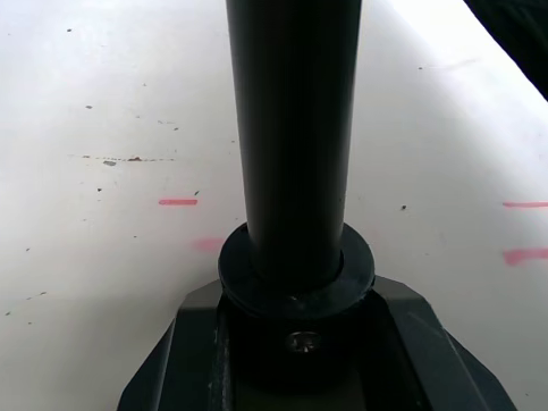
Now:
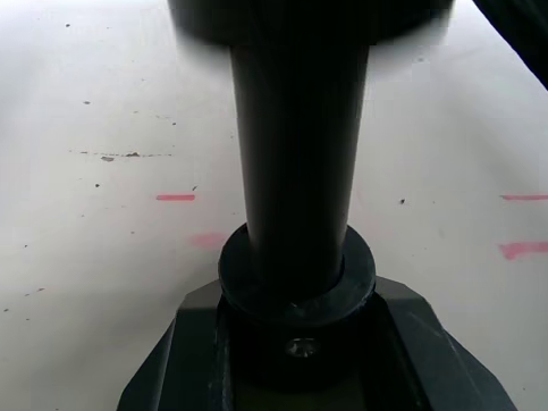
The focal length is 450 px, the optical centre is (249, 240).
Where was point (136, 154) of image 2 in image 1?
[138, 159]
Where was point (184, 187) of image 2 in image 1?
[186, 192]
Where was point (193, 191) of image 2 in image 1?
[195, 196]
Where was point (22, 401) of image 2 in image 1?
[23, 404]
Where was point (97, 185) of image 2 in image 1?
[99, 190]
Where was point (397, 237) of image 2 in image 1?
[398, 243]
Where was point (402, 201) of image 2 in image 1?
[403, 207]
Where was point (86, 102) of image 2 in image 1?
[88, 107]
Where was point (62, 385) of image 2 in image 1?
[64, 389]
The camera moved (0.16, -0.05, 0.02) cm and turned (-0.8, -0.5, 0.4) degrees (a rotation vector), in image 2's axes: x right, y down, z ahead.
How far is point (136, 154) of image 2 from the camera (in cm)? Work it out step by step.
Same point in image 1: (138, 159)
Lens distortion: small
With the camera's turn undone = (138, 159) rotated by (0.8, 0.5, -0.4) degrees = (141, 153)
Disparity in x = 141 - 136 = 5 px, too small to triangulate
Depth by eye ≈ 14.7 cm
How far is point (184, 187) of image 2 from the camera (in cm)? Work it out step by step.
Same point in image 1: (186, 192)
Lens distortion: small
With the camera's turn undone = (186, 192) rotated by (0.8, 0.5, -0.4) degrees = (190, 186)
Disparity in x = 190 - 184 = 6 px, too small to triangulate
Depth by eye ≈ 13.5 cm
